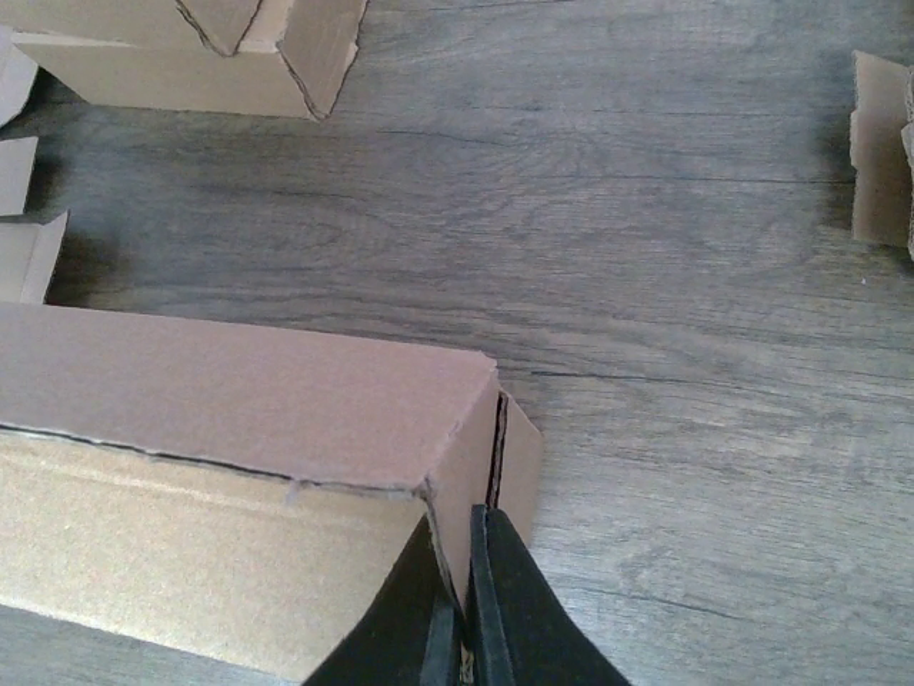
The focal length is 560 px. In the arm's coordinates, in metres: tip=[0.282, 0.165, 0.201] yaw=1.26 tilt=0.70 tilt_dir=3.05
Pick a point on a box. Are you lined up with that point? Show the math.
Box: pixel (293, 57)
Going straight down, the gripper lands at: (531, 502)
Error right in the image: about -0.119 m
Error up in the image: about 0.237 m
Image right, in the arm's axes = (cos(yaw), sin(yaw)) = (cos(1.26), sin(1.26)) = (0.306, 0.952)
Image up, in the arm's axes = (-sin(yaw), cos(yaw)) = (-0.952, 0.306)
Move = error right * image right + error up * image up = -0.119 * (0.306, 0.952) + 0.237 * (-0.952, 0.306) = (-0.262, -0.041) m
New position = tip + move = (0.282, 0.165) + (-0.262, -0.041) = (0.020, 0.124) m
Distance to move = sqrt((-0.262)^2 + (-0.041)^2) = 0.265 m
Lined up (within 0.02 m)? 0.265 >= 0.02, so no
